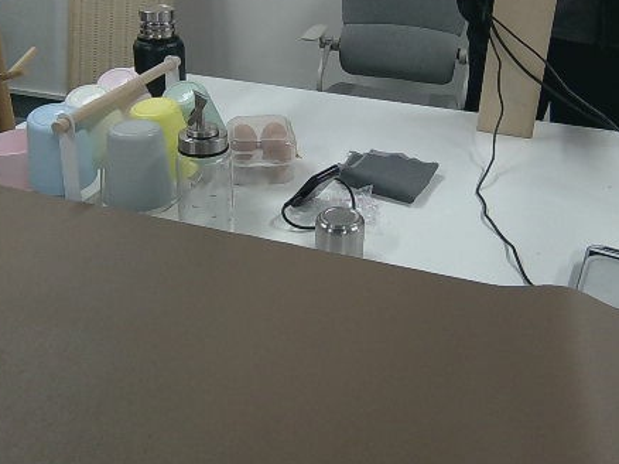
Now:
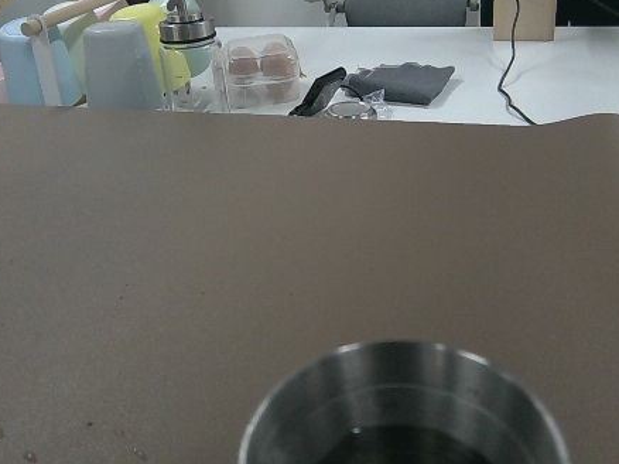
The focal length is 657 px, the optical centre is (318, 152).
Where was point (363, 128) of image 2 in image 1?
[353, 266]
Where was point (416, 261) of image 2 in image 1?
[391, 437]
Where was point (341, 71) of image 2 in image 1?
[334, 168]
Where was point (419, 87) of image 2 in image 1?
[404, 183]
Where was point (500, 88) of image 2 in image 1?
[478, 191]
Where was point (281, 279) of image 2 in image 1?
[279, 445]
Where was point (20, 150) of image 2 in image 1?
[47, 256]
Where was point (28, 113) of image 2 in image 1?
[52, 208]
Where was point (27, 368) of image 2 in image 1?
out of view
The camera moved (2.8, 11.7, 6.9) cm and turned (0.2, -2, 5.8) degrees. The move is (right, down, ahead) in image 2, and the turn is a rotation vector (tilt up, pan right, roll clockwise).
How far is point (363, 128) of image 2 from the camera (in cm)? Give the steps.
In image 1: (353, 266)
Lens distortion: small
With the camera's turn undone = (353, 266) rotated by (-0.2, 2, -5.8) degrees = (388, 263)
Shift in y = 263 − 128 = 135 px
Pixels from centre = 263 − 152 = 111 px
Depth = (focal length × move down − pixels from centre × move ahead) ÷ shift = (657 × 11.7 − 111 × 6.9) ÷ 135 = (7686.9 − 765.9) ÷ 135 = 6921 ÷ 135 = 51.3 cm
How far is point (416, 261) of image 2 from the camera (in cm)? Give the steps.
In image 1: (391, 437)
Lens distortion: small
With the camera's turn undone = (391, 437) rotated by (-0.2, 2, -5.8) degrees = (443, 431)
Shift in y = 431 − 261 = 170 px
Pixels from centre = 431 − 152 = 279 px
Depth = (focal length × move down − pixels from centre × move ahead) ÷ shift = (657 × 11.7 − 279 × 6.9) ÷ 170 = (7686.9 − 1925.1) ÷ 170 = 5761.8 ÷ 170 = 33.9 cm
